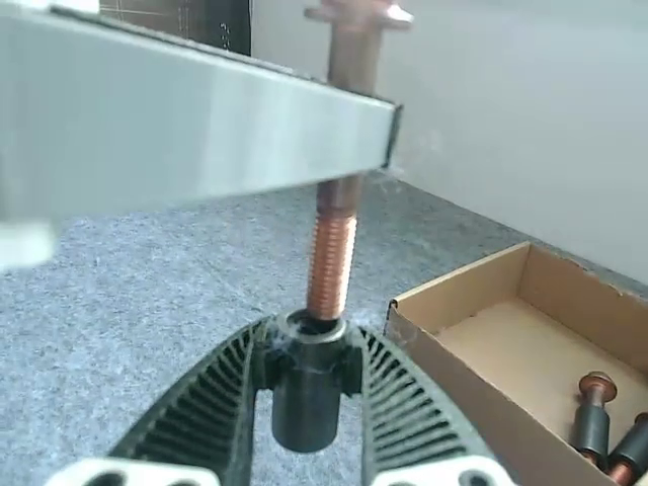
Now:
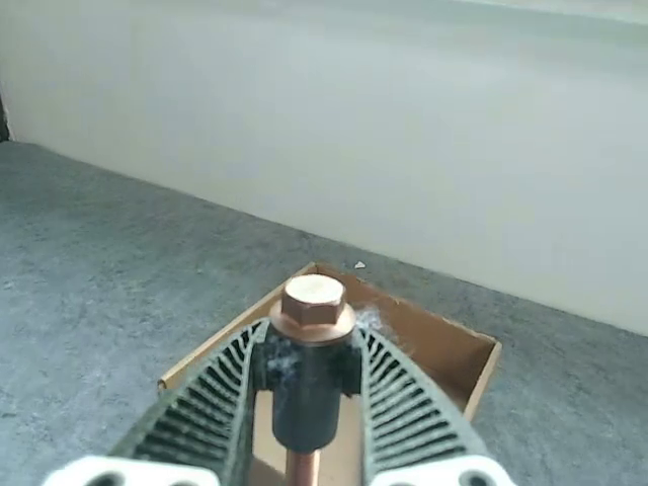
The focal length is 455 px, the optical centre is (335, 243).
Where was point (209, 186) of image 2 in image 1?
[414, 171]
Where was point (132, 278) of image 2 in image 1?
hidden
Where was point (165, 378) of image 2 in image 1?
[397, 299]
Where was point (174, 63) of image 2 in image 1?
[410, 54]
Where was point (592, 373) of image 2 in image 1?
out of view
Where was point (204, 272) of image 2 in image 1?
[406, 241]
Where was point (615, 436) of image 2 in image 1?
out of view
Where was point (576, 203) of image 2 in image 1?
out of view
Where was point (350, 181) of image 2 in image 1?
[568, 178]
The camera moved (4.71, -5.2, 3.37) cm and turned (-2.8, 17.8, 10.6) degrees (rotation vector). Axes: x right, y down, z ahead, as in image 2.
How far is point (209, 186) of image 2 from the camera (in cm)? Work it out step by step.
Match in image 1: (414, 171)
Lens distortion: small
With the camera's turn undone = (414, 171) rotated by (2.8, -17.8, -10.6) degrees = (255, 148)
Parallax in x = 255 - 209 = 46 px
Pixels from centre = 255 - 335 = -80 px
Depth = (focal length * move right - pixels from centre * move ahead) / parallax = (455 * 4.71 - (-80) * 3.37) / 46 = (2143.05 - (-269.6)) / 46 = 2412.65 / 46 = 52.4 cm
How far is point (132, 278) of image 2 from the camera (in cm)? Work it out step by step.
Match in image 1: hidden, so can't triangulate
Depth ~ 40.9 cm
